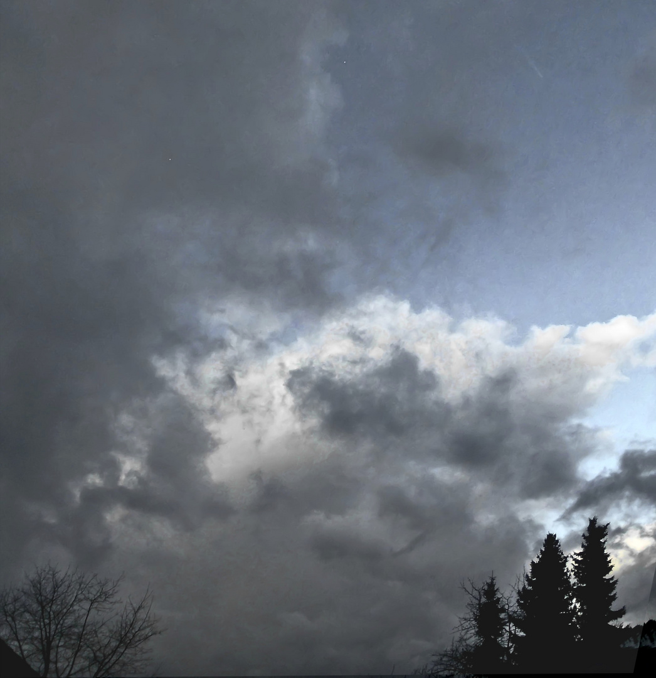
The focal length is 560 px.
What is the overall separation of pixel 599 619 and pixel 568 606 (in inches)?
98.7

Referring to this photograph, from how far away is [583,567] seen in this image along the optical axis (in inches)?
1991

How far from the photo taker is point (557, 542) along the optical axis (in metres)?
50.8

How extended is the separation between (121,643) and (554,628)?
33.1 m

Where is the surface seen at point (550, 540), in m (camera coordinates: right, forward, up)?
(20.27, 50.69, -18.38)

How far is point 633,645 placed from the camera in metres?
43.1

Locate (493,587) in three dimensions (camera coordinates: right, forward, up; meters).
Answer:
(14.82, 49.66, -22.15)

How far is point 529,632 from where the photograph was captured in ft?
152

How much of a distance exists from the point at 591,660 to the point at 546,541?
10189 mm

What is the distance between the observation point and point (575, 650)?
43094 millimetres

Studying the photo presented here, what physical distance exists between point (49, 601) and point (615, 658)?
40.6m

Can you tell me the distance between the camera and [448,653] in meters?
44.1

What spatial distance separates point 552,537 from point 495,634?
1022cm

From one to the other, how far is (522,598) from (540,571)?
9.60ft

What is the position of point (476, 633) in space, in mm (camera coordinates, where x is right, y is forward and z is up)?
(12156, 45562, -24080)

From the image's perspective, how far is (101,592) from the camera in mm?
37281

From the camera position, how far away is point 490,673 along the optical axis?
42719 millimetres

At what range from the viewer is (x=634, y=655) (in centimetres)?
3966
